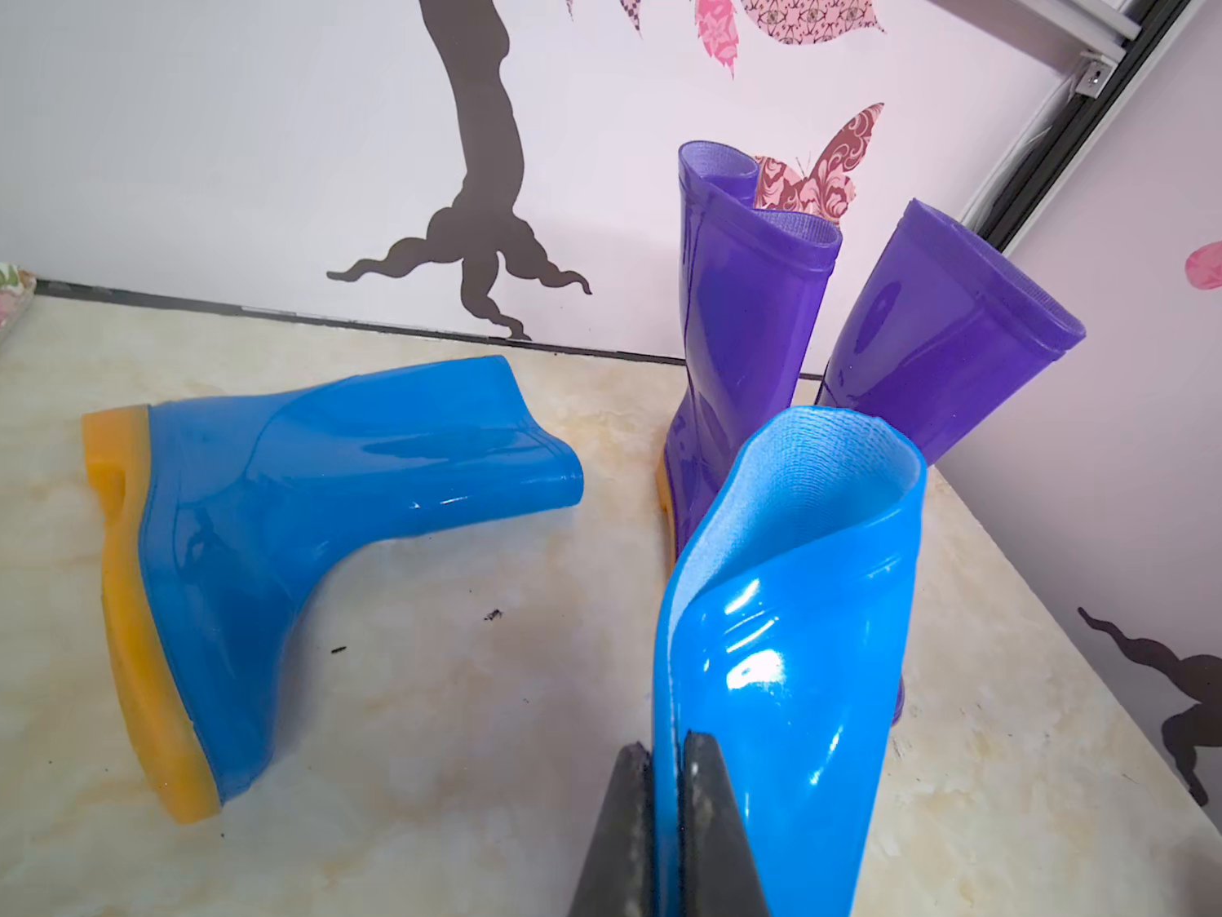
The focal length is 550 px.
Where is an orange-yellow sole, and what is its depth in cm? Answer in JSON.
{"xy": [163, 739], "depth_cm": 21.2}
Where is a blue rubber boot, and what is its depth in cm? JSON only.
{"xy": [245, 491], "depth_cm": 31.5}
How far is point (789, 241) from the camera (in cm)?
27.2
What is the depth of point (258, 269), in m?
0.498
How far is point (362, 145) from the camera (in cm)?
47.1
